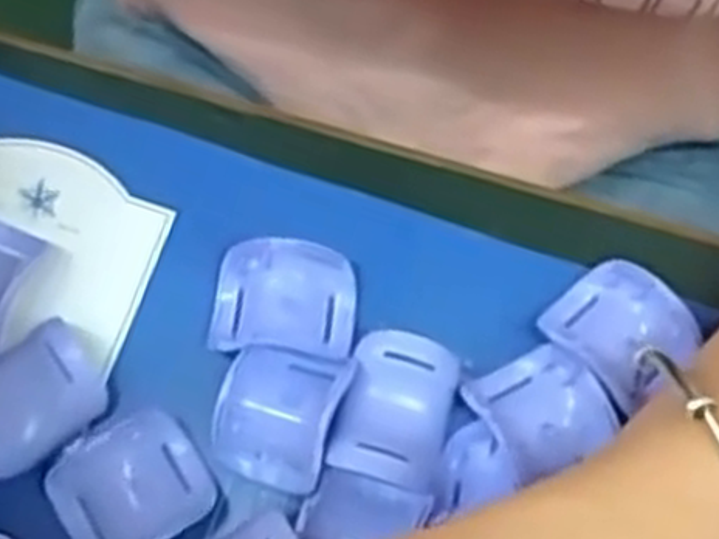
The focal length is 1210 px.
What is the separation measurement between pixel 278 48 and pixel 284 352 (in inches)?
6.10

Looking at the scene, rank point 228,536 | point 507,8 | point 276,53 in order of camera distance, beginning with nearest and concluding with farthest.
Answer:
point 228,536 → point 507,8 → point 276,53

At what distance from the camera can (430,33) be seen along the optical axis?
1.344ft

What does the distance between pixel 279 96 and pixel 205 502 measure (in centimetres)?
19.2

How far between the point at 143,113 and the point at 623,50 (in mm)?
161

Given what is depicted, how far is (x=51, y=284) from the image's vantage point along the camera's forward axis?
0.339 meters

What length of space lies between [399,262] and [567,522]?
0.116 metres

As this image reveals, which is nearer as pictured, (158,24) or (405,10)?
(405,10)

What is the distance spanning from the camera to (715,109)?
0.423 metres

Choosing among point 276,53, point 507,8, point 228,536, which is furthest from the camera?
point 276,53

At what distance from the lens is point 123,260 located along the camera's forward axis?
0.339 metres

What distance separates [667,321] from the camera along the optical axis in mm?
319

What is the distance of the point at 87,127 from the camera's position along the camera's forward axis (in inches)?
13.74

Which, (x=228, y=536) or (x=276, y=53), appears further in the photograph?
(x=276, y=53)

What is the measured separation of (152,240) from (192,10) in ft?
0.447

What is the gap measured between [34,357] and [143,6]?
19.5 cm

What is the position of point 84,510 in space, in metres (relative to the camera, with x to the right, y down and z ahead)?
(-0.071, 0.062, 0.316)

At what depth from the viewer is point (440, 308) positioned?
336mm

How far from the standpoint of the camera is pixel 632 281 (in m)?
0.321

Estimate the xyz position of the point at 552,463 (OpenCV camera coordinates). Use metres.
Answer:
(0.050, 0.050, 0.316)

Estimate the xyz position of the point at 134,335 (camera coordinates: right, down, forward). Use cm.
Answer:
(-6.1, 1.8, 33.3)

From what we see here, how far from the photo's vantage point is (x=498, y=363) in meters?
0.326

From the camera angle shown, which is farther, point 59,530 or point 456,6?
point 456,6
